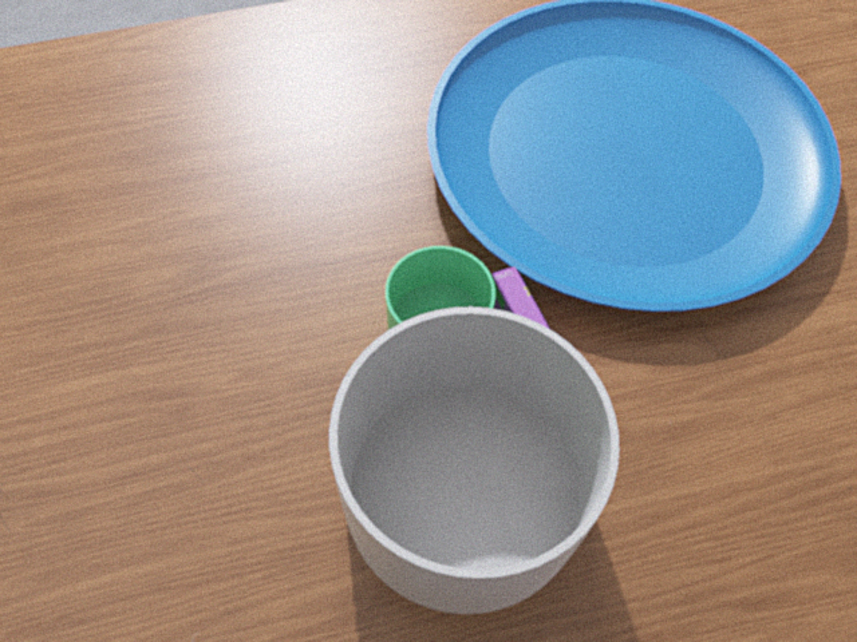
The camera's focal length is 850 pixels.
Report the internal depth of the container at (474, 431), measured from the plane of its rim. 76 mm
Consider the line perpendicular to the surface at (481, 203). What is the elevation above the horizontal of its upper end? 70 deg
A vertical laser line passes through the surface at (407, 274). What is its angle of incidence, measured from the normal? 90 deg
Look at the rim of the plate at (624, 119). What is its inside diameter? 250 mm
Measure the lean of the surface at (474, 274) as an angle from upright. 0 deg
